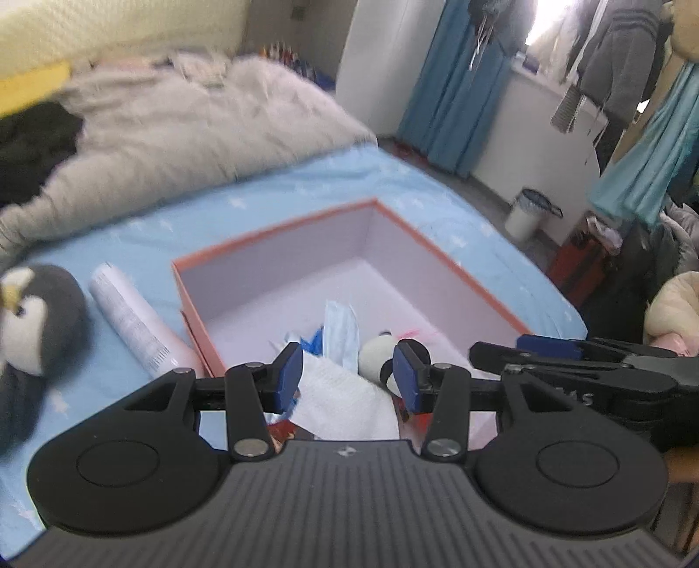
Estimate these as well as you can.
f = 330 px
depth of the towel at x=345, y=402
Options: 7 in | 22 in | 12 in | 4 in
12 in
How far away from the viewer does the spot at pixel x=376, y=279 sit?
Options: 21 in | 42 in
21 in
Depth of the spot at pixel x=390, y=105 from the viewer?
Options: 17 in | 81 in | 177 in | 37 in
81 in
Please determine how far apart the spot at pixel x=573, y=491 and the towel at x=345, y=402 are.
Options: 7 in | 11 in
11 in
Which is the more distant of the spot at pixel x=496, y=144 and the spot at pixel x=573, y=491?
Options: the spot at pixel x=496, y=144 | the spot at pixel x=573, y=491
the spot at pixel x=496, y=144
